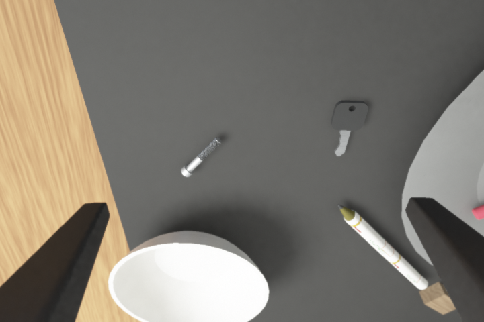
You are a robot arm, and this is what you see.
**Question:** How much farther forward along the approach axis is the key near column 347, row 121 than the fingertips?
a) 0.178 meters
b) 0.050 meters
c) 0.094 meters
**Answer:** c

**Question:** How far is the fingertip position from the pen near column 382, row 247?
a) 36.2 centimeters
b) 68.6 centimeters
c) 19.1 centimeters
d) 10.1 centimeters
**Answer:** c

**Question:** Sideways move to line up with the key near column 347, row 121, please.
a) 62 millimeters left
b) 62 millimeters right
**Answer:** b

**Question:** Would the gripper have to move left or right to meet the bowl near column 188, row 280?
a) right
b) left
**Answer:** b

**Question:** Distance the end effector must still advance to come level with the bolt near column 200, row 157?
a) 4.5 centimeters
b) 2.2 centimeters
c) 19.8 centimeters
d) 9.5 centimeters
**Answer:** d

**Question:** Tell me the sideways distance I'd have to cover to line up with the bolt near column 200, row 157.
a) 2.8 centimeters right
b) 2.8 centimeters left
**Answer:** b

